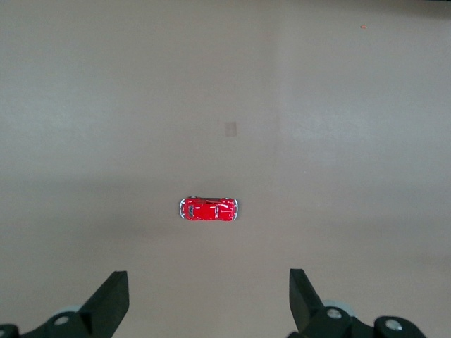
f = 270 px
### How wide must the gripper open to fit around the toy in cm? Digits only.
4.3

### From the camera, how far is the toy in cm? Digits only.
53.4

